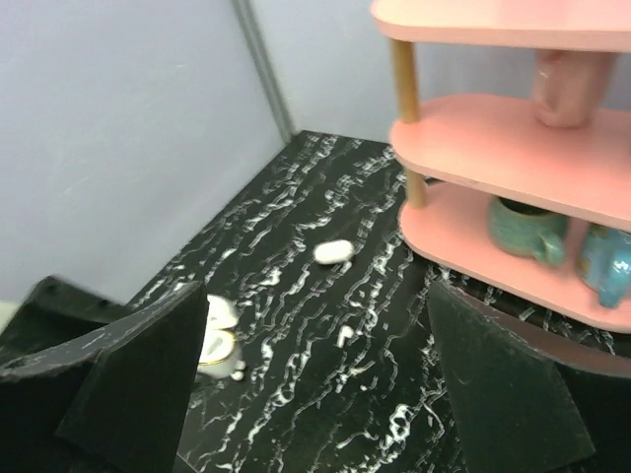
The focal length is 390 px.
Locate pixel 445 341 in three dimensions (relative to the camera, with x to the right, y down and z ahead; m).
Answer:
(0.042, 0.034, 0.128)

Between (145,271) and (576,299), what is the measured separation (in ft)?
2.45

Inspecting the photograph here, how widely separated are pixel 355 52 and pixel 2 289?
73.2 cm

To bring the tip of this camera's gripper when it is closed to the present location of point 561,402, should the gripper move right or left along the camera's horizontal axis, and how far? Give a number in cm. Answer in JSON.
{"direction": "right", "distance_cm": 4.4}

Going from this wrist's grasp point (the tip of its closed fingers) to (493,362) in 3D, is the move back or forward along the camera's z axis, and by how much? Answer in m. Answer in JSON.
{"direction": "back", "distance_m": 0.057}

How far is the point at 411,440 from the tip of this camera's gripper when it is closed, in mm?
388

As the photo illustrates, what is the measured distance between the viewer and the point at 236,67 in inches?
32.61

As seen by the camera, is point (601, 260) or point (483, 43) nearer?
point (483, 43)

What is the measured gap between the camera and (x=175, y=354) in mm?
117

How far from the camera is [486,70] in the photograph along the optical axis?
2.045 feet

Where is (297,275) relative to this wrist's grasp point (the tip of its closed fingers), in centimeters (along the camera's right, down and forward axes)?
(-3.6, 4.1, 51.9)

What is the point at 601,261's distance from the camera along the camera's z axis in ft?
1.46

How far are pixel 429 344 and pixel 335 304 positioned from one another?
6.09 inches

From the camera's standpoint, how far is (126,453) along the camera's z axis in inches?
3.45

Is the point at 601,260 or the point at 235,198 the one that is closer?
the point at 601,260

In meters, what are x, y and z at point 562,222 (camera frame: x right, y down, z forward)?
(0.309, -0.024, 0.487)

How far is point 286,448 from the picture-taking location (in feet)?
1.58

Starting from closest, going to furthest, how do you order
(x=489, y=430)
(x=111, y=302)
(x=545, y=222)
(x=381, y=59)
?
1. (x=489, y=430)
2. (x=111, y=302)
3. (x=545, y=222)
4. (x=381, y=59)

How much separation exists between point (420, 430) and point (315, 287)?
0.878 ft

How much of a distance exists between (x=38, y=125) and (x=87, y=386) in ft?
2.17

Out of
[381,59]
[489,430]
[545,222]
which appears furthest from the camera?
[381,59]

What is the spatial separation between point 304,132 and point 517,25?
2.325 ft

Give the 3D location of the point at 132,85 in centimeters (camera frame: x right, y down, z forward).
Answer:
(-32.7, -27.2, 66.9)

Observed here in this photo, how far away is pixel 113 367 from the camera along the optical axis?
8.3 centimetres

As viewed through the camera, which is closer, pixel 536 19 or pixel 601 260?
pixel 536 19

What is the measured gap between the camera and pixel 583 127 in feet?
1.49

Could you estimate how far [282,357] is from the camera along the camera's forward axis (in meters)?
0.57
